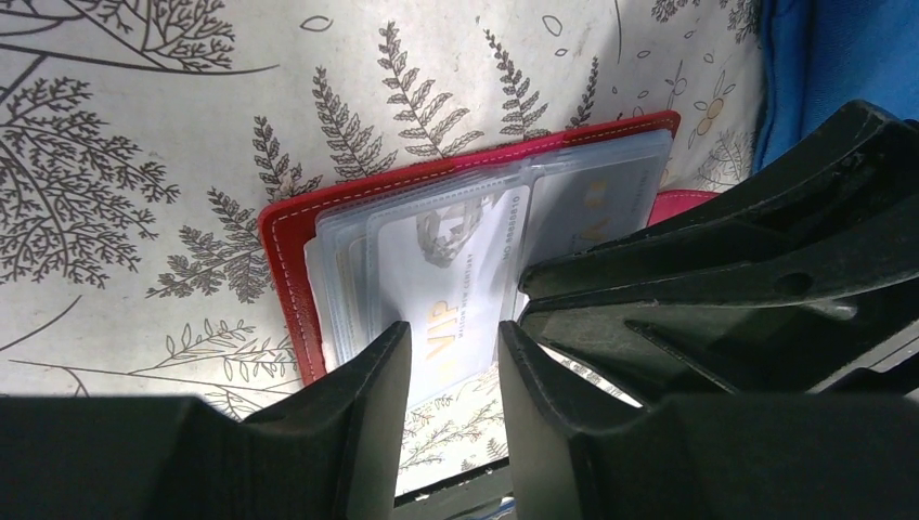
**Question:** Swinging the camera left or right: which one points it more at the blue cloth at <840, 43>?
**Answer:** right

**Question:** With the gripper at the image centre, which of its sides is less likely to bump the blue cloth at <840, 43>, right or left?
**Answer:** left

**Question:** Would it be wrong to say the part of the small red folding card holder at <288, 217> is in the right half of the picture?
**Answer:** yes

